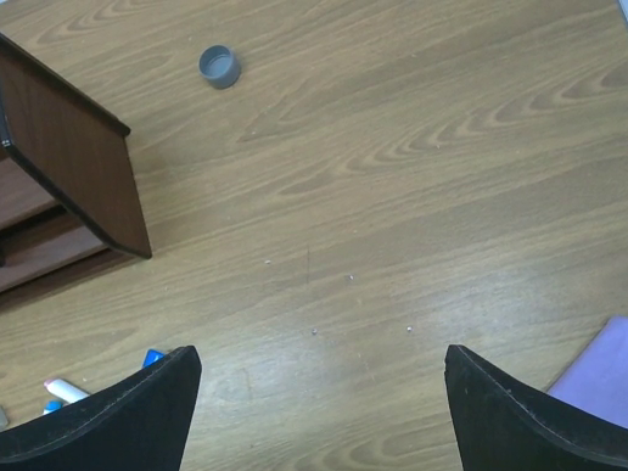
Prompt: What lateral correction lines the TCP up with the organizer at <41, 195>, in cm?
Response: It's 20.1 cm to the left.

